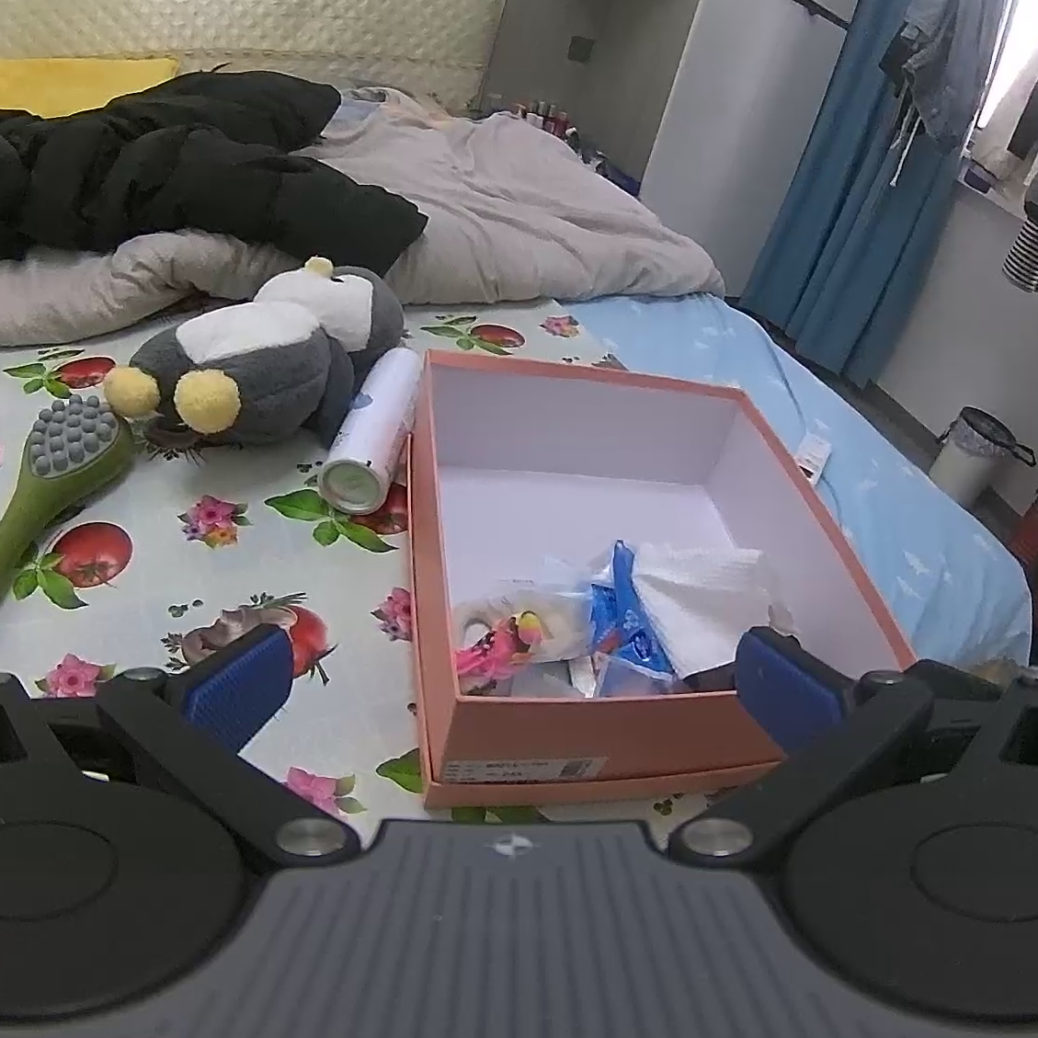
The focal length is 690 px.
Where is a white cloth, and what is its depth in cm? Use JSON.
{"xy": [701, 598], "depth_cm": 44.5}
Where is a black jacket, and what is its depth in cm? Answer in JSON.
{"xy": [131, 163], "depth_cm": 67.4}
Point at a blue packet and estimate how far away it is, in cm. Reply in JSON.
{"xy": [629, 621], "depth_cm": 45.1}
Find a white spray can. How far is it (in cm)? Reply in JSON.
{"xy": [375, 434], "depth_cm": 56.7}
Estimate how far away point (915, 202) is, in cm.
190.4
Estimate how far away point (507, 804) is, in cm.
38.2
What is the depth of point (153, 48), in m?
1.432
